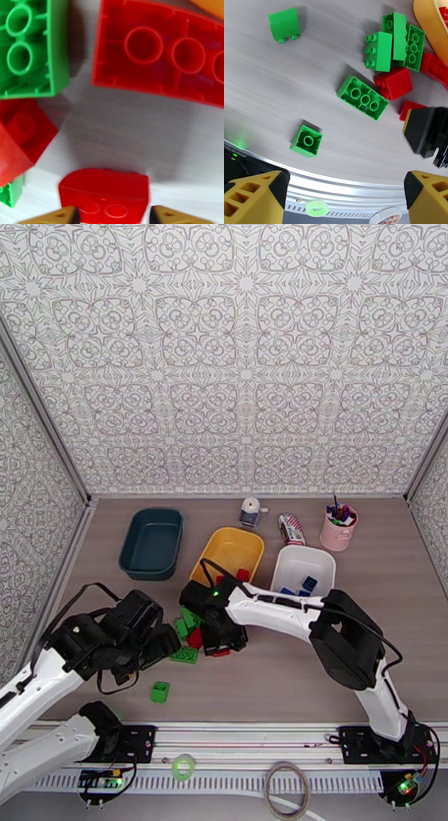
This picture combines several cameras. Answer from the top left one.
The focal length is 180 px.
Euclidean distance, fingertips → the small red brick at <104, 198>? It's 1.9 cm.
